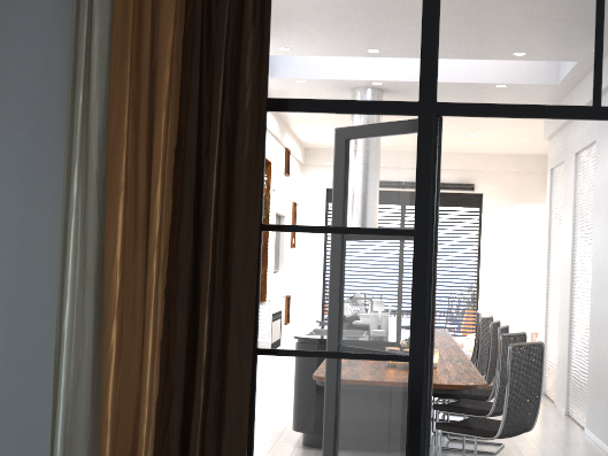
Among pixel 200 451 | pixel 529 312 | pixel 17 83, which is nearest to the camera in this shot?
pixel 200 451

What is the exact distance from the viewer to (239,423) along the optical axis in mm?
3771

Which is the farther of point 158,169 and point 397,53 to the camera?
point 397,53

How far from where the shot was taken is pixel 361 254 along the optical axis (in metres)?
4.18

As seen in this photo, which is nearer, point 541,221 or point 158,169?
point 158,169

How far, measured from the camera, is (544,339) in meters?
12.1

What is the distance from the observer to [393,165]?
13.7 ft

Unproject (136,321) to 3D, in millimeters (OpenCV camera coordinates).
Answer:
(-650, 361, 3947)

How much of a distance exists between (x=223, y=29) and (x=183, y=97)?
305 millimetres

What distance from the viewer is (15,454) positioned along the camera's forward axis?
13.3 ft

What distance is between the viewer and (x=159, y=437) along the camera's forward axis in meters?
3.91

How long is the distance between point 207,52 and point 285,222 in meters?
0.76

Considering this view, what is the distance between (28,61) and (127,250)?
2.87 ft

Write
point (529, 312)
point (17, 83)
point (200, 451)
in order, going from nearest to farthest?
point (200, 451), point (17, 83), point (529, 312)

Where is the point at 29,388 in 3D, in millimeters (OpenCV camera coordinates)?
(-1097, 643, 4064)

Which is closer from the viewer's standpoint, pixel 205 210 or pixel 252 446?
pixel 205 210

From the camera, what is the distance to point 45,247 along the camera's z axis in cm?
408

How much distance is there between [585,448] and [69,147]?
5962mm

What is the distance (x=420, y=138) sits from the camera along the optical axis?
416 centimetres

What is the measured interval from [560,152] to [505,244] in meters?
5.15

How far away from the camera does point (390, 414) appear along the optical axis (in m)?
4.14

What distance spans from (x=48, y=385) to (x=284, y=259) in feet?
3.52

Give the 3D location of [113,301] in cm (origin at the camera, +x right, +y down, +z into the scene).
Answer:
(-73, 28, 391)
